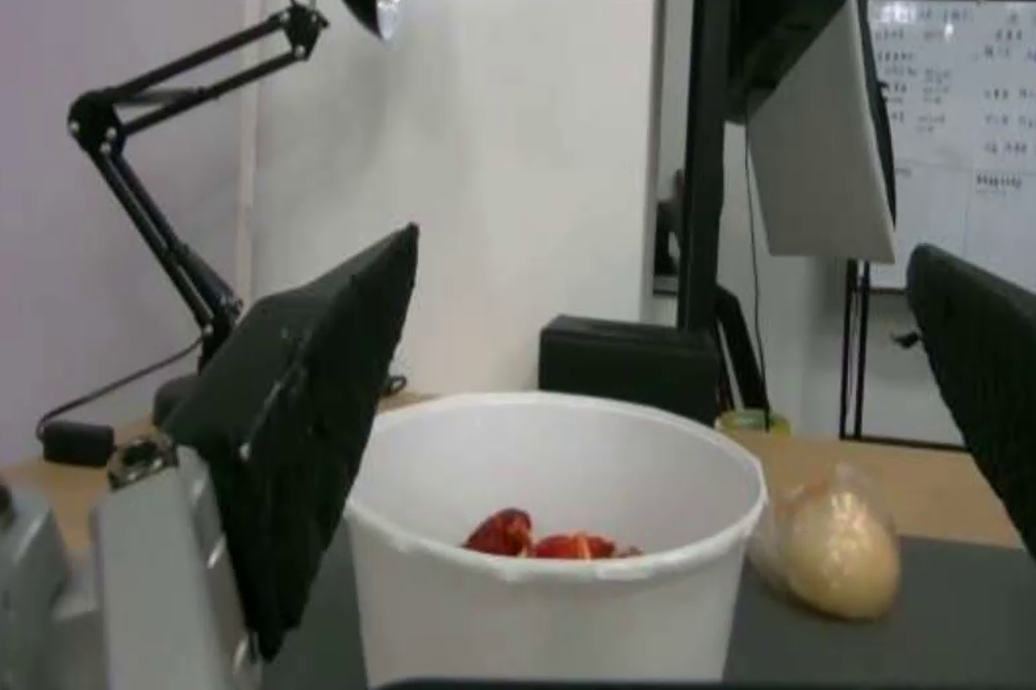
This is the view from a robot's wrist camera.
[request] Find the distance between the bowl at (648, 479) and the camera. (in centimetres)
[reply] 43.0 cm
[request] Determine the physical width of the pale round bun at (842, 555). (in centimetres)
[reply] 7.9 cm
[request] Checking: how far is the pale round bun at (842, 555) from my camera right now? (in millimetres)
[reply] 421 mm
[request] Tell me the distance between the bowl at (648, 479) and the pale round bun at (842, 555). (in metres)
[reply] 0.134 m
